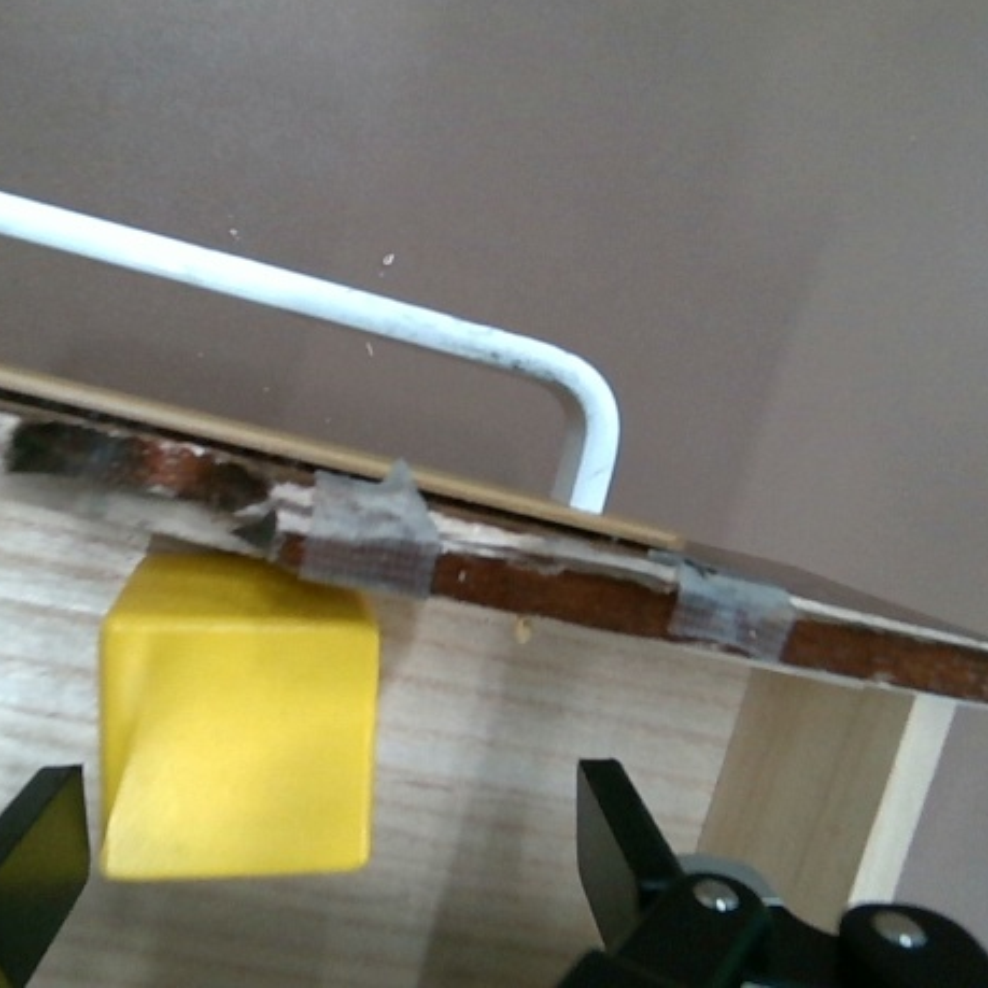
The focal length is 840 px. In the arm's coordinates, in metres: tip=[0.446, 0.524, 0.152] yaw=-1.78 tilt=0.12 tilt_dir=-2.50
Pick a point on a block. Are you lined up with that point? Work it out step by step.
Block: pixel (244, 717)
Spot straight below the gripper: (333, 778)
Gap right in the image ~ -0.015 m
Gap up in the image ~ 0.022 m
Image right, in the arm's axes = (cos(yaw), sin(yaw)) = (cos(-1.78), sin(-1.78)) = (-0.208, -0.978)
Image up, in the arm's axes = (-sin(yaw), cos(yaw)) = (0.978, -0.208)
Move = gap right * image right + gap up * image up = -0.015 * (-0.208, -0.978) + 0.022 * (0.978, -0.208) = (0.025, 0.010) m
New position = tip + move = (0.446, 0.524) + (0.025, 0.010) = (0.471, 0.534) m
Length of the move = sqrt(0.025**2 + 0.010**2) = 0.027 m
Lined up (within 0.02 m)? 0.027 >= 0.02, so no
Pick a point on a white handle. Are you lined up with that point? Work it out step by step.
White handle: pixel (192, 267)
Spot straight below the gripper: (333, 778)
Gap right in the image ~ -0.022 m
Gap up in the image ~ 0.099 m
Image right, in the arm's axes = (cos(yaw), sin(yaw)) = (cos(-1.78), sin(-1.78)) = (-0.208, -0.978)
Image up, in the arm's axes = (-sin(yaw), cos(yaw)) = (0.978, -0.208)
Move = gap right * image right + gap up * image up = -0.022 * (-0.208, -0.978) + 0.099 * (0.978, -0.208) = (0.101, 0.001) m
New position = tip + move = (0.446, 0.524) + (0.101, 0.001) = (0.547, 0.525) m
Length of the move = sqrt(0.101**2 + 0.001**2) = 0.101 m
Lined up (within 0.02 m)? 0.101 >= 0.02, so no
